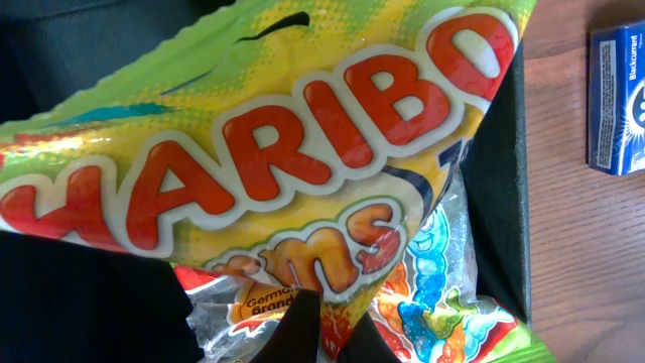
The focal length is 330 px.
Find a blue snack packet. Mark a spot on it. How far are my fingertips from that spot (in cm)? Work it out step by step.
Where the fingertips would meet: pixel (322, 297), depth ≈ 9.5 cm
Blue snack packet: pixel (617, 51), depth ≈ 15.9 cm
Ahead = object depth − fingertip depth = 15.9 − 9.5 = 6.4 cm
Right of the fingertips ≈ 14.4 cm
Down from the fingertips ≈ -9.8 cm
Total distance = √(ahead² + right² + down²) = √(6.4² + 14.4² + (-9.8)²) = 18.6 cm
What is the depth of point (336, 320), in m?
0.070
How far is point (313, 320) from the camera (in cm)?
7.0
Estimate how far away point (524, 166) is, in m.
0.107
